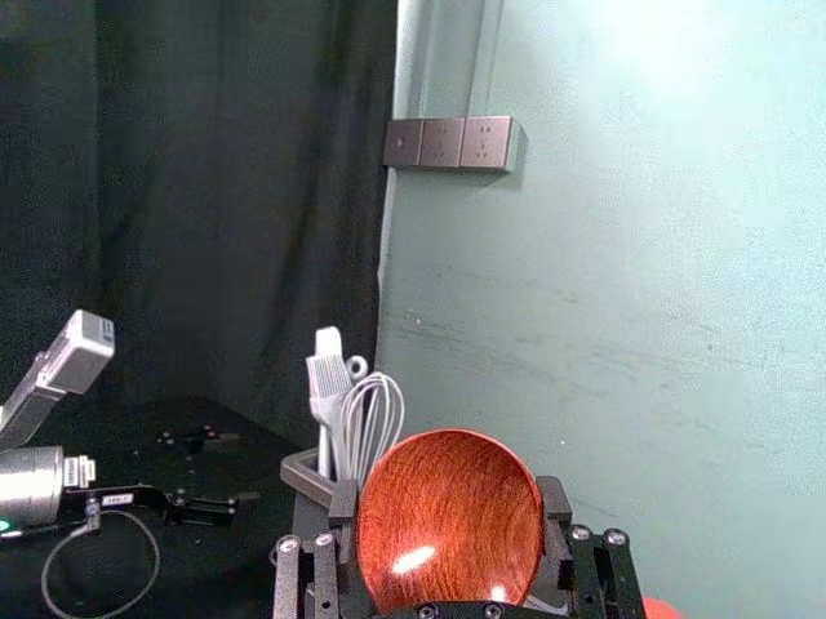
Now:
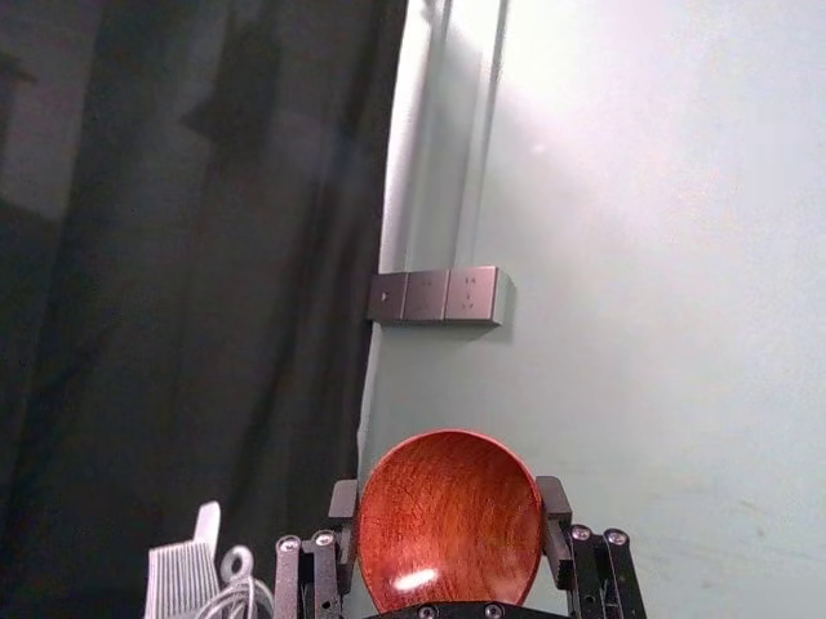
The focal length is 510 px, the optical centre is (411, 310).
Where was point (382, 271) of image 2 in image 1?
[397, 116]
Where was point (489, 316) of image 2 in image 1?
[502, 165]
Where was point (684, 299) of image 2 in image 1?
[683, 154]
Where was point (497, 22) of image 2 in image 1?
out of view
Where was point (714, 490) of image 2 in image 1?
[681, 316]
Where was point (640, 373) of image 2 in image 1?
[635, 220]
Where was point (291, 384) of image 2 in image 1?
[317, 227]
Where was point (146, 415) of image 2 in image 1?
[195, 257]
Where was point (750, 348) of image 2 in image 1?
[732, 200]
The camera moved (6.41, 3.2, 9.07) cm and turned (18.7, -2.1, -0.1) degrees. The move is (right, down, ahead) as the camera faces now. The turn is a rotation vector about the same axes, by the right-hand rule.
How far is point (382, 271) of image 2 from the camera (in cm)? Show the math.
Same point in image 1: (397, 116)
Lens distortion: small
Corrected for the turn = (397, 116) rotated by (-18.7, 2.1, 0.1) degrees = (416, 291)
Shift in x = 416 - 382 = 34 px
Pixels from centre = 416 - 411 = 5 px
Depth = (focal length * move right - pixels from centre * move ahead) / shift = (510 * 6.41 - 5 * 9.07) / 34 = (3269.1 - 45.35) / 34 = 3223.75 / 34 = 94.8 cm
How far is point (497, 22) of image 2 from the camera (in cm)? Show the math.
Same point in image 1: out of view, so can't triangulate
Estimated depth ≈ 92.3 cm
